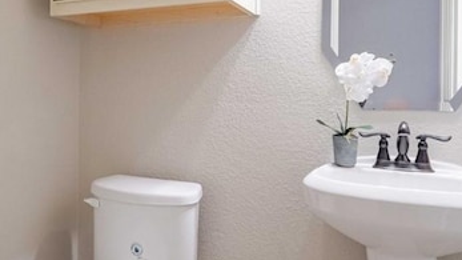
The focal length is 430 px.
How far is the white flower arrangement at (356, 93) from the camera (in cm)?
122.4
